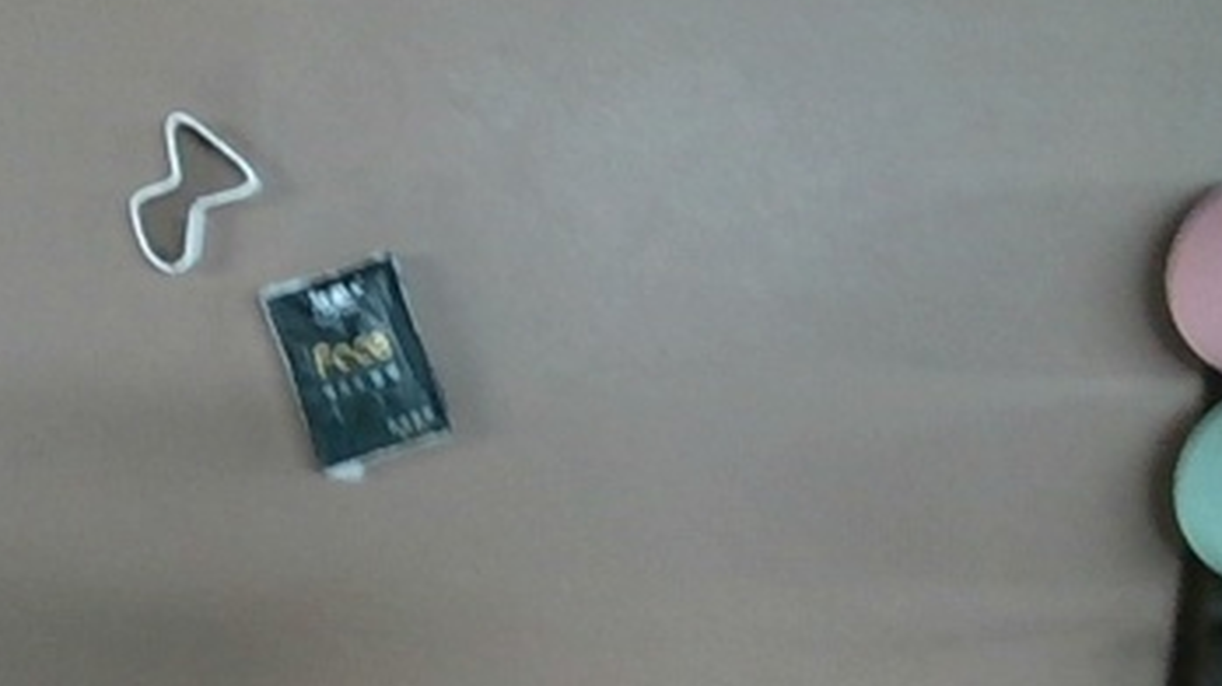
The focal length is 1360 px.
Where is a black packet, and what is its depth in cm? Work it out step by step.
Position in the image: (355, 369)
Endpoints: (326, 278), (387, 453)
Apparent size = sqrt((387 - 326)^2 + (453 - 278)^2) = 185 px
Physical size: about 7.0 cm
Distance = focal length * physical size / apparent size = 1360 * 7.0 / 185 = 51.5 cm
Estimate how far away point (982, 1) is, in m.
0.514
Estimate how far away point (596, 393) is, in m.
0.541
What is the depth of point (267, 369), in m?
0.543
